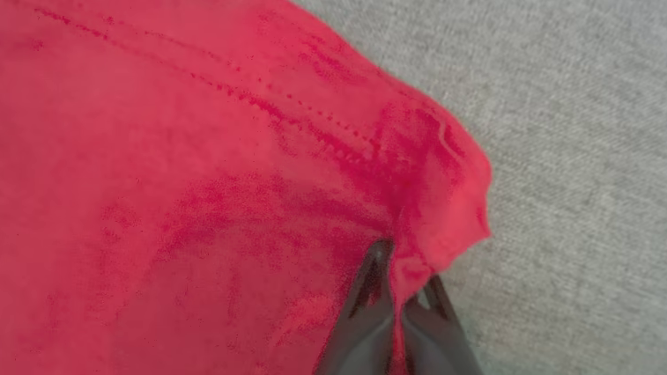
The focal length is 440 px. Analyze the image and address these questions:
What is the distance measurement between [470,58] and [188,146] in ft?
0.228

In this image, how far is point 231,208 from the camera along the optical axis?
102 millimetres

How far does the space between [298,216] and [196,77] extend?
0.130ft

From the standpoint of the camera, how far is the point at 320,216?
99mm

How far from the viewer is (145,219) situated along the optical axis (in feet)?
0.338

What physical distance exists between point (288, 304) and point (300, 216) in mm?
20

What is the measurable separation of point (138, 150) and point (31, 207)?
28 mm

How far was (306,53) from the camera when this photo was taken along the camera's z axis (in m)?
0.103

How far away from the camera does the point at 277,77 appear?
102 millimetres

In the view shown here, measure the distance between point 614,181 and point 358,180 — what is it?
6.2cm

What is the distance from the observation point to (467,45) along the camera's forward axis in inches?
4.09

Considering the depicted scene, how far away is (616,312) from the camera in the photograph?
0.316 feet

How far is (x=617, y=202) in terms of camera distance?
0.098 metres

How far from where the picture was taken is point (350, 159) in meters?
0.099

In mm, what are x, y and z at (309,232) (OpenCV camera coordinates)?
(-5, 10, 99)

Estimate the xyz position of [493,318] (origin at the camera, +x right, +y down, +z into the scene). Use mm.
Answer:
(38, 31, 98)

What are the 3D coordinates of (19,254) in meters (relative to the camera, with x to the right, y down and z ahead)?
(-0.071, 0.015, 0.104)
